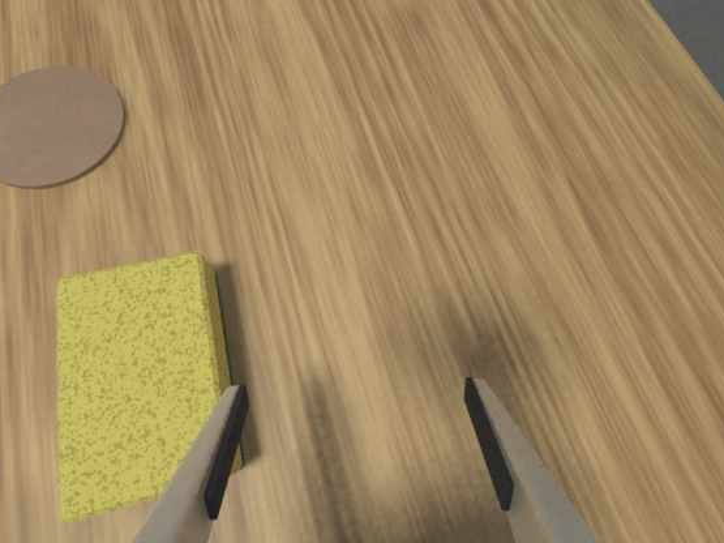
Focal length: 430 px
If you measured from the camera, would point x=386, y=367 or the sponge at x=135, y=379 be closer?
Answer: The sponge at x=135, y=379.
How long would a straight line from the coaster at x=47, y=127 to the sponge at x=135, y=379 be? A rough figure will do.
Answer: Around 18 centimeters.
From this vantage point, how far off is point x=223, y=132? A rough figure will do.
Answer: Around 27 centimeters.
